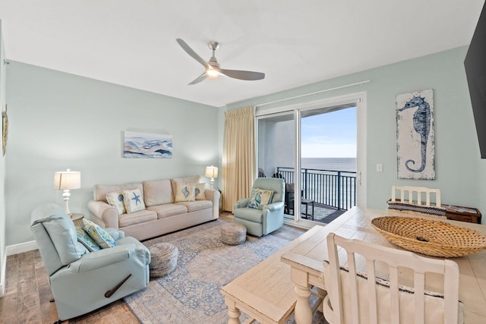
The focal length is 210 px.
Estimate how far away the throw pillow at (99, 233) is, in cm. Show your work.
Opposite edges: (83, 219), (111, 247)
Physical size ≈ 39.1 cm
Size in pixels = √((111 − 83)² + (247 − 219)²) = 40 px
Distance = focal length × physical size / size in pixels = 210 × 39.1 / 40 = 205.3 cm
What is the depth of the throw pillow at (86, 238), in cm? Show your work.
Opposite edges: (76, 226), (98, 250)
Physical size ≈ 30.1 cm
Size in pixels = √((98 − 76)² + (250 − 226)²) = 33 px
Distance = focal length × physical size / size in pixels = 210 × 30.1 / 33 = 191.5 cm
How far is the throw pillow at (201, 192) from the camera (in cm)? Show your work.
Opposite edges: (200, 182), (200, 200)
Physical size ≈ 36.3 cm
Size in pixels = 200 − 182 = 18 px
Distance = focal length × physical size / size in pixels = 210 × 36.3 / 18 = 423.5 cm
